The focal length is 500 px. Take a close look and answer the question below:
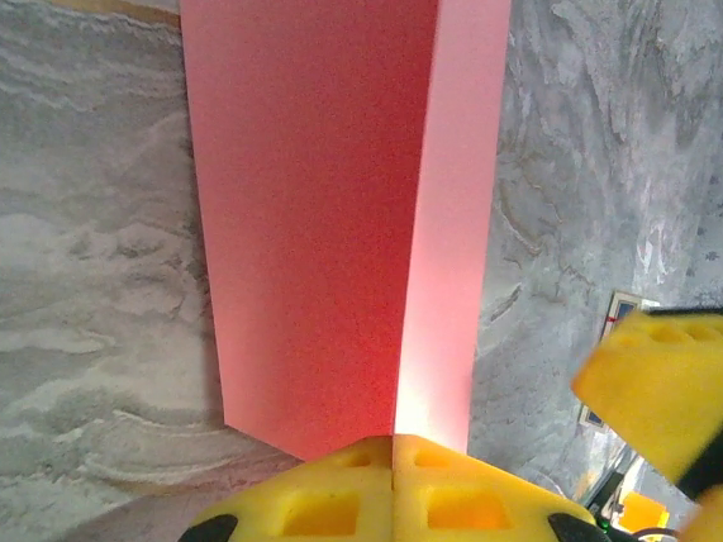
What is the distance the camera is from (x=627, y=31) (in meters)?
0.220

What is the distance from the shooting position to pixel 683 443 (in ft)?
0.497

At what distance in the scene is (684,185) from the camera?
411mm

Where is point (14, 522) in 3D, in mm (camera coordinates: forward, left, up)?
(74, 51, -37)

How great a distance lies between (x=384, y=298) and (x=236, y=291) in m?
0.027

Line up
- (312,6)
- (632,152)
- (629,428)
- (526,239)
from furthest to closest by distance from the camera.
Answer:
(632,152) > (526,239) > (629,428) > (312,6)

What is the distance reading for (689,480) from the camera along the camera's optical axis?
15.9 centimetres

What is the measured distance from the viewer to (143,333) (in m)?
0.082

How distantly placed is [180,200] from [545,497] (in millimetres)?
70

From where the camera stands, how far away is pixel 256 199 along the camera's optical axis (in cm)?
7.7

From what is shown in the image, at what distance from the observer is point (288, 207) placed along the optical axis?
0.248ft

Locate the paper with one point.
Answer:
[326, 213]

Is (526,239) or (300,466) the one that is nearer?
(300,466)

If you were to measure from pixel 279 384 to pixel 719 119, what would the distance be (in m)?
0.558

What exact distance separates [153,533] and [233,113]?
76 millimetres

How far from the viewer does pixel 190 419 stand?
3.64 inches

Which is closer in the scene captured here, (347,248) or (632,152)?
(347,248)

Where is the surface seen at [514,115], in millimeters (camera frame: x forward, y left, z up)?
(159, -50, 50)
